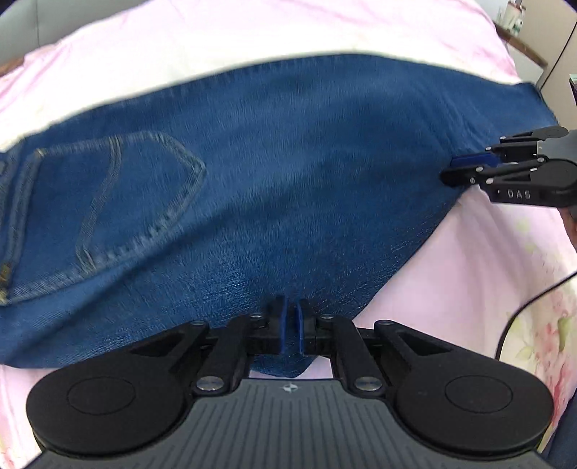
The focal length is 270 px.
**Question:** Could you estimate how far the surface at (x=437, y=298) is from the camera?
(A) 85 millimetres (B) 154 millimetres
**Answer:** (B)

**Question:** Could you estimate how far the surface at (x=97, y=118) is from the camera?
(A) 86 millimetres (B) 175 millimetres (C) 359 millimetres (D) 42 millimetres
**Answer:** (B)

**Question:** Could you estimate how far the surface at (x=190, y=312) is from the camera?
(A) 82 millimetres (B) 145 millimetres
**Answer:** (B)

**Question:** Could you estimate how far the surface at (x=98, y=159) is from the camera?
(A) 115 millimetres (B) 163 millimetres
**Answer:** (B)

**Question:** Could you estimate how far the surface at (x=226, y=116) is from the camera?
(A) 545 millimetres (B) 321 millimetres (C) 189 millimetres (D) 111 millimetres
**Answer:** (C)

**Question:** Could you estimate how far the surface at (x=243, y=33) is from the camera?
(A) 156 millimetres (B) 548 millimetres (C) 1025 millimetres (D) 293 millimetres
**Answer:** (D)

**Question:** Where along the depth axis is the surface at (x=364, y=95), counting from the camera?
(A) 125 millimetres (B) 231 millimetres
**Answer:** (B)

